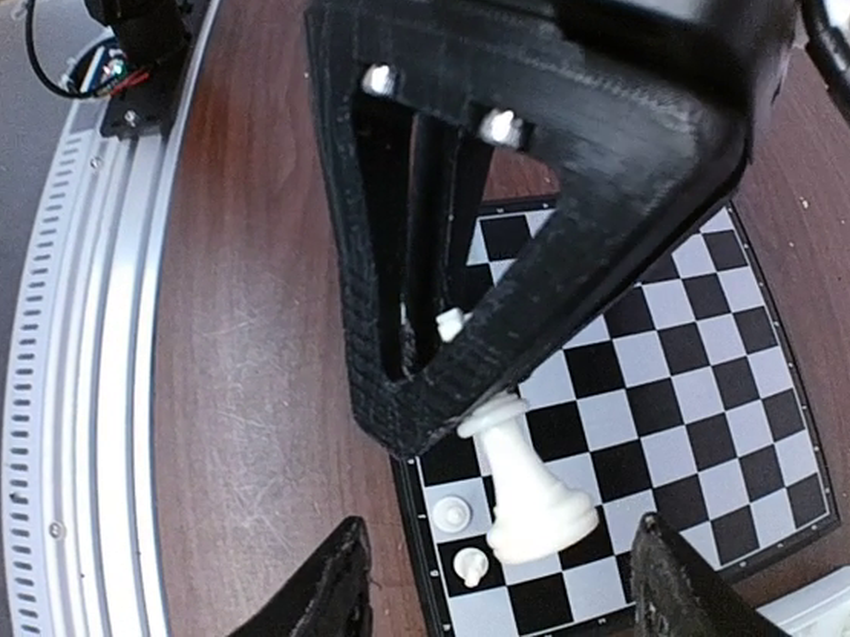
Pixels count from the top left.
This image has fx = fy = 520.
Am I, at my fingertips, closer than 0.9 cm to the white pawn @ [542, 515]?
No.
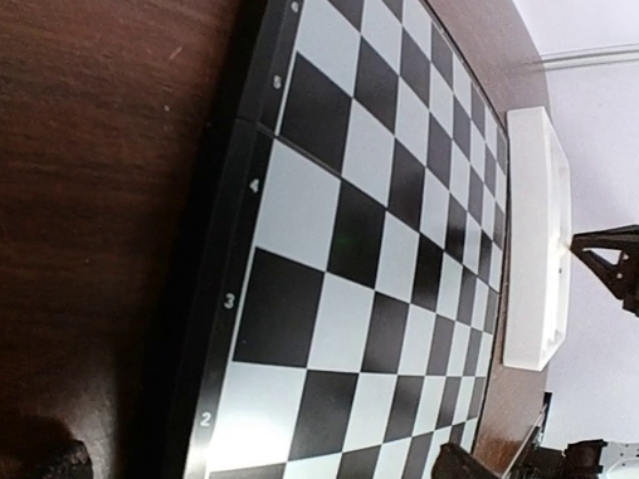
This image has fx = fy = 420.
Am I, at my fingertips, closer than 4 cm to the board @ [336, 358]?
No.
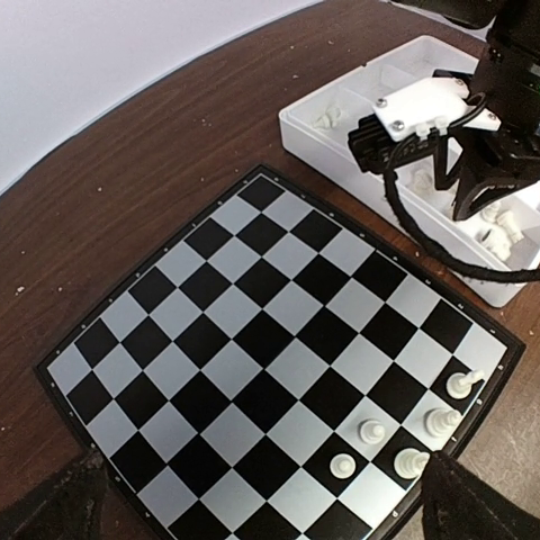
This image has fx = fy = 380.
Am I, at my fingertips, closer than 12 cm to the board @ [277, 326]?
No.
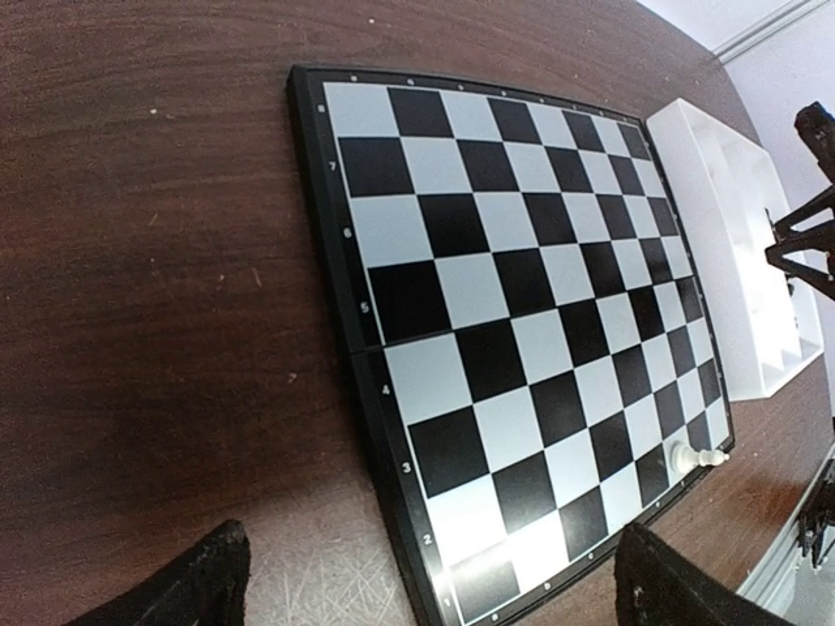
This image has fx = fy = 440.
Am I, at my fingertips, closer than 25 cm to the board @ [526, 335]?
Yes.
